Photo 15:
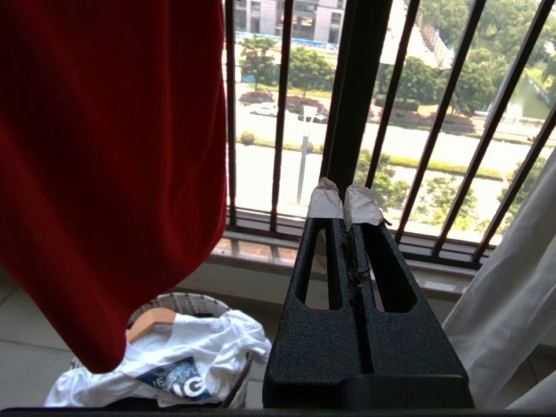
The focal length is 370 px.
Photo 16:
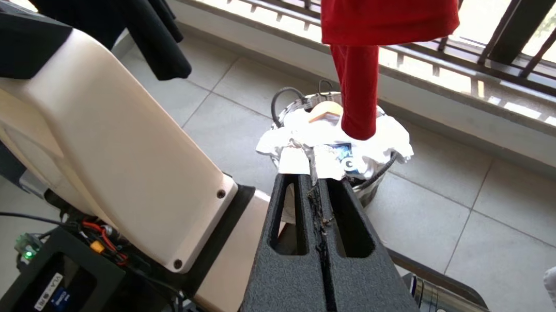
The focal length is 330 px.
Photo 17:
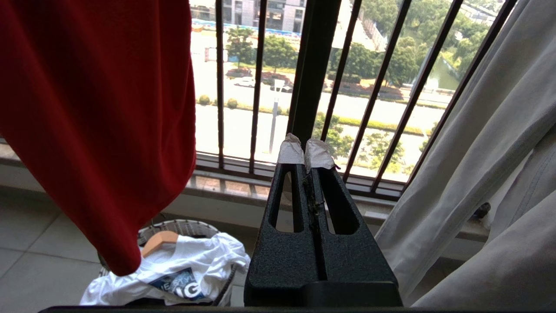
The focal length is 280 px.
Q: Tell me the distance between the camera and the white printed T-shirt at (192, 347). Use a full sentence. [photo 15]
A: Looking through the camera, the white printed T-shirt at (192, 347) is about 31.5 inches away.
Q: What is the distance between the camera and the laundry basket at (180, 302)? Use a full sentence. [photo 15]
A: The camera sees the laundry basket at (180, 302) at a depth of 36.1 inches.
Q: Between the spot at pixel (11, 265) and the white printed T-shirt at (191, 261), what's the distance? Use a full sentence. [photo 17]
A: The direct distance between the spot at pixel (11, 265) and the white printed T-shirt at (191, 261) works out to 34.1 inches.
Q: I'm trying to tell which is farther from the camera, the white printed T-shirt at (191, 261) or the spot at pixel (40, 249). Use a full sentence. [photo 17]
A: Between the white printed T-shirt at (191, 261) and the spot at pixel (40, 249), the greater distance from the camera belongs to the spot at pixel (40, 249).
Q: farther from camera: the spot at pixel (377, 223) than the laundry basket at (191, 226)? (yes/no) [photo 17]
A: yes
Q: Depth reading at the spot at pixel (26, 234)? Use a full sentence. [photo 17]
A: The image puts the spot at pixel (26, 234) at a depth of 46.2 inches.
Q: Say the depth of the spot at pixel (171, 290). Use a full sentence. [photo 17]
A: Looking through the camera, the spot at pixel (171, 290) is about 29.6 inches away.
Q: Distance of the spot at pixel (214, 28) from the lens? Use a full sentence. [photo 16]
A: The camera sees the spot at pixel (214, 28) at a depth of 62.1 inches.
